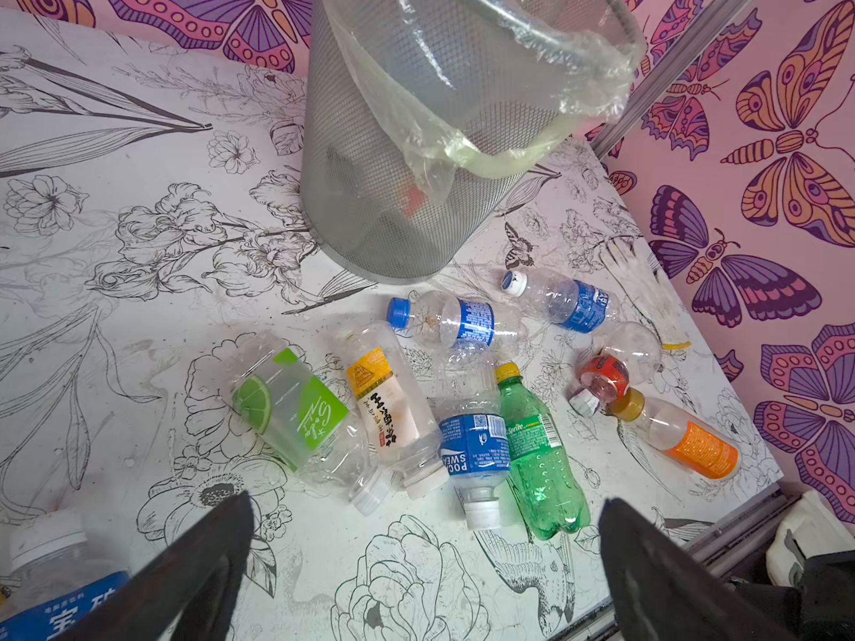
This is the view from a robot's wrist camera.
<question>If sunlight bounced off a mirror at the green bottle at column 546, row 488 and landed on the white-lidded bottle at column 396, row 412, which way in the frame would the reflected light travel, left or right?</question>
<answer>left</answer>
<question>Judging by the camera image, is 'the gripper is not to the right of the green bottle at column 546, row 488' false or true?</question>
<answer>true</answer>
